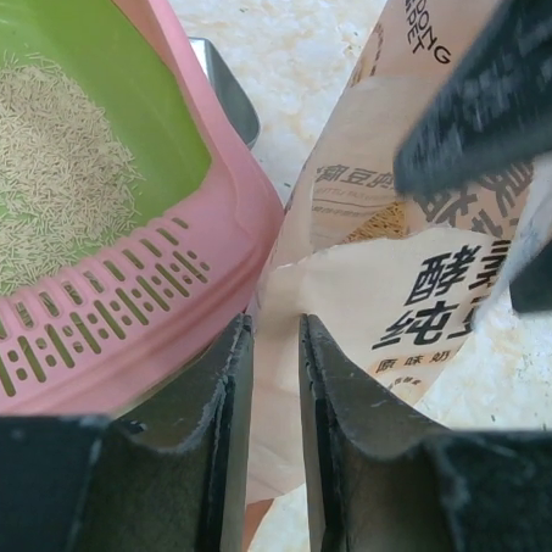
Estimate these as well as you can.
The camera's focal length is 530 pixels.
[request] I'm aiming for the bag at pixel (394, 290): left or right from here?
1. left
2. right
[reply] 2
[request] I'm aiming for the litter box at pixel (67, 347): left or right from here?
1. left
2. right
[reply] 1
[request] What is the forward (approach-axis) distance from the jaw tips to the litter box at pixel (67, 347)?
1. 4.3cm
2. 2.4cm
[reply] 1
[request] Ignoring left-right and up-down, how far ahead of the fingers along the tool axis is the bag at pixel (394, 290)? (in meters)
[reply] 0.009m
